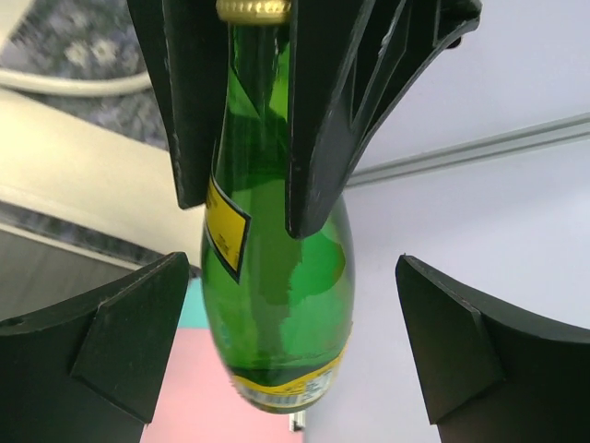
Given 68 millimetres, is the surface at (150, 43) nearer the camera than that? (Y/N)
N
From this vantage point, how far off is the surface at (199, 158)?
Roughly 130 millimetres
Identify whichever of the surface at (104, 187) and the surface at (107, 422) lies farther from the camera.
The surface at (104, 187)
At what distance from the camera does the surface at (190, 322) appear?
Roughly 466 millimetres
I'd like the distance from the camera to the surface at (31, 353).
Roughly 63 millimetres
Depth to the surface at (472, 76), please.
Roughly 533 millimetres
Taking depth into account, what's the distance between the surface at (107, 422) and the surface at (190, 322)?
Roughly 397 millimetres
